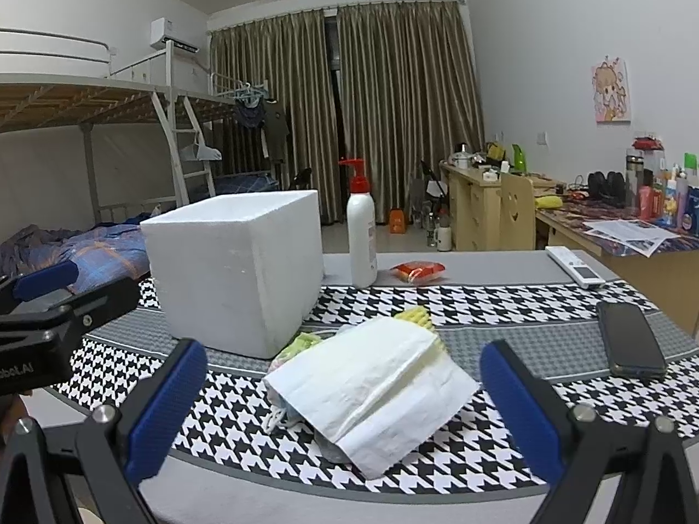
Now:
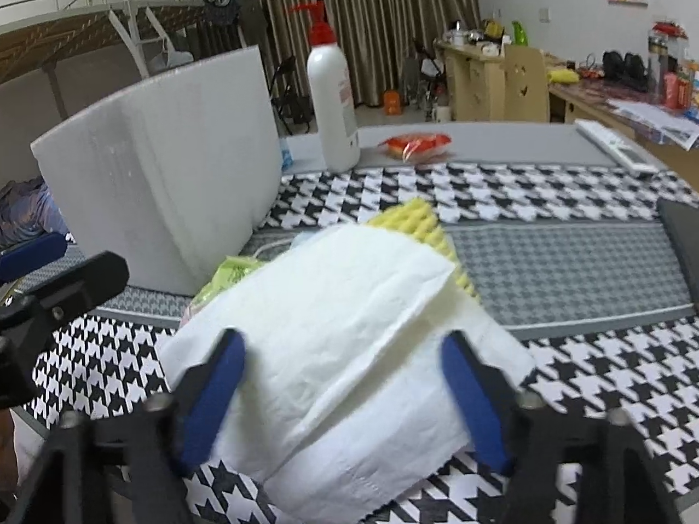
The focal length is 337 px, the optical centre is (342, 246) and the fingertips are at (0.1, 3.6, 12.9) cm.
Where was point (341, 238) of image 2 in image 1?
[375, 323]
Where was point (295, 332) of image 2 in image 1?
[358, 364]
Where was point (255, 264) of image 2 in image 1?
[318, 339]
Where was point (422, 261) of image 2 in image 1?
[422, 334]
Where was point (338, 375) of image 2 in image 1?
[380, 383]
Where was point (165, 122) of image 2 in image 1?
[268, 242]
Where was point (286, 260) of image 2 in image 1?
[341, 335]
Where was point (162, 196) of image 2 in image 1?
[263, 290]
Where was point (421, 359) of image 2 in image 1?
[419, 380]
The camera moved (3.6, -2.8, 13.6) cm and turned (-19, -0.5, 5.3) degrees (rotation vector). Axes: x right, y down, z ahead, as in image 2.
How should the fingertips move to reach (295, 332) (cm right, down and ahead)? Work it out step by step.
Match in image 1: (358, 364)
Lens distortion: too large to triangulate
Depth by eye ≈ 12.0 cm
Right of the camera = (x − centre x) × depth ÷ focal length = (295 − 342) × 12.0 ÷ 337 = -1.7 cm
Down from the camera = (y − centre y) × depth ÷ focal length = (332 − 246) × 12.0 ÷ 337 = 3.1 cm
Offset = (right, down, depth) − fingertips = (-1.7, 3.1, 12.0) − (0.1, 3.6, 12.9) = (-1.8, -0.5, -0.9) cm
If I closed now, would that point be between the fingertips? yes
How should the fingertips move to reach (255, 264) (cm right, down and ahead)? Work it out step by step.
Match in image 1: (318, 339)
Lens distortion: small
Corrected for the turn = (318, 339) rotated by (19, 0.5, -5.3) degrees = (325, 227)
Disparity in x = 325 − 255 = 70 px
Pixels from centre = 325 − 342 = -17 px
Depth = (focal length × move right − pixels from centre × move ahead) ÷ disparity = (337 × 3.6 − (-17) × 13.6) ÷ 70 = (1213.2 − (-231.2)) ÷ 70 = 1444.4 ÷ 70 = 20.6 cm
Right of the camera ≈ -5.5 cm
Down from the camera ≈ 1.2 cm
Offset = (right, down, depth) − fingertips = (-5.5, 1.2, 20.6) − (0.1, 3.6, 12.9) = (-5.6, -2.4, 7.7) cm
If I closed now, would that point be between the fingertips? no
